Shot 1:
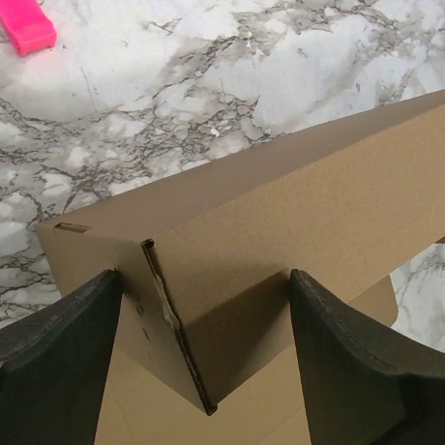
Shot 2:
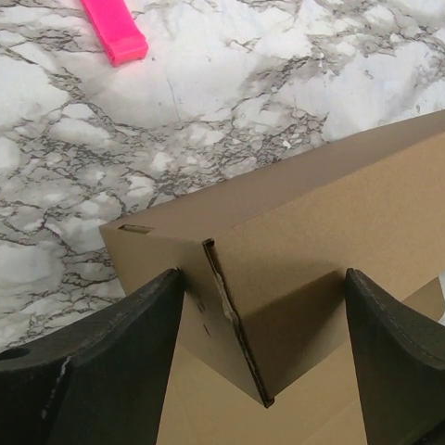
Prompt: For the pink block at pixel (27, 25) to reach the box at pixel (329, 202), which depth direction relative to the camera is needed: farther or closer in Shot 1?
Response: closer

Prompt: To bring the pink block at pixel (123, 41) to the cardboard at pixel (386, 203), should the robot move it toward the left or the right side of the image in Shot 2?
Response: right

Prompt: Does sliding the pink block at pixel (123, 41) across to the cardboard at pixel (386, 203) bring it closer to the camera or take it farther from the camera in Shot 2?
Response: closer

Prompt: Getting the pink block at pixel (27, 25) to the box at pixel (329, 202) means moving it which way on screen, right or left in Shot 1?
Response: right

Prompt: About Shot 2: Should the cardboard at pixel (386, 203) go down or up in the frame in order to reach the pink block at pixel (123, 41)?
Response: up

